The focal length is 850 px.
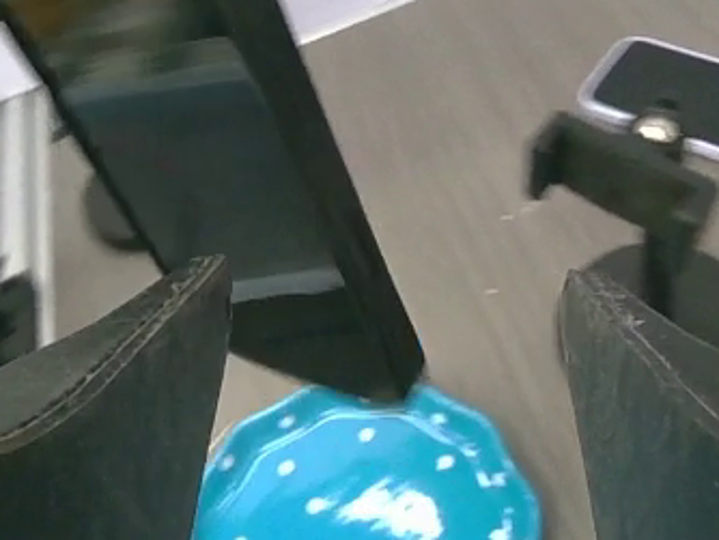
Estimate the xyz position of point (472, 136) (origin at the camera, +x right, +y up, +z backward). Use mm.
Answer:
(81, 95, -592)

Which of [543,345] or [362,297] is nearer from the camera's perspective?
[362,297]

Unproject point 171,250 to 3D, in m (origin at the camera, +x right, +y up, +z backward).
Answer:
(-0.045, 0.005, -0.205)

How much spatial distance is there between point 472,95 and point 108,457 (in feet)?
1.81

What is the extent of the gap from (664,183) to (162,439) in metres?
0.24

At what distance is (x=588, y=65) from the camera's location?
599 millimetres

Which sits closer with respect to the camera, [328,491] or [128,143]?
[128,143]

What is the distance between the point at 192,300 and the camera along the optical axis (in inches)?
5.04

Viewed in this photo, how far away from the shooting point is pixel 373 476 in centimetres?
46.9

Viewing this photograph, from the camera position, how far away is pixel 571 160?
1.088ft

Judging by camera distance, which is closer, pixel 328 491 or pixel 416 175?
pixel 328 491

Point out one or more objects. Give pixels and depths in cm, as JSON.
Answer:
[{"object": "phone stand", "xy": [653, 199], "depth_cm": 31.7}]

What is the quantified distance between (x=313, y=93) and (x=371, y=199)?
1.420 ft

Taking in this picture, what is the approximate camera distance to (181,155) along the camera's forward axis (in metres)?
0.17

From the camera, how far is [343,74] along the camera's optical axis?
0.66 metres

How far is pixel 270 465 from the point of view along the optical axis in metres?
0.49

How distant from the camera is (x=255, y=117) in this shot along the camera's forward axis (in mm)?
154
